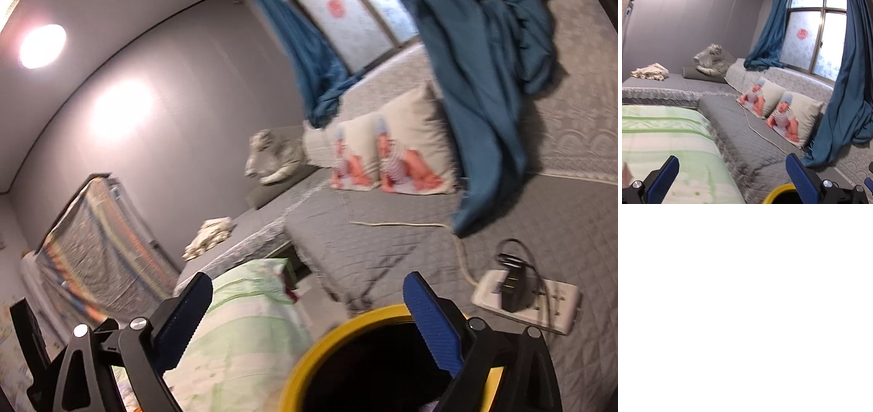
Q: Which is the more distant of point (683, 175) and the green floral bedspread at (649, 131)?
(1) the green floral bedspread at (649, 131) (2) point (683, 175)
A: (1) the green floral bedspread at (649, 131)
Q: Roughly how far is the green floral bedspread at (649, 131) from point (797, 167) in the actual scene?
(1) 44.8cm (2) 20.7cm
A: (1) 44.8cm
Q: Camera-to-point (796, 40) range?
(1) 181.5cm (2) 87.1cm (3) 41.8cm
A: (1) 181.5cm
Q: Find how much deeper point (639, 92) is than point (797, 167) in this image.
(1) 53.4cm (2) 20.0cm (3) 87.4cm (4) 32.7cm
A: (3) 87.4cm
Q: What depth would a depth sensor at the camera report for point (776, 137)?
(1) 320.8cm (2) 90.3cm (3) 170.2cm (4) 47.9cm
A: (2) 90.3cm
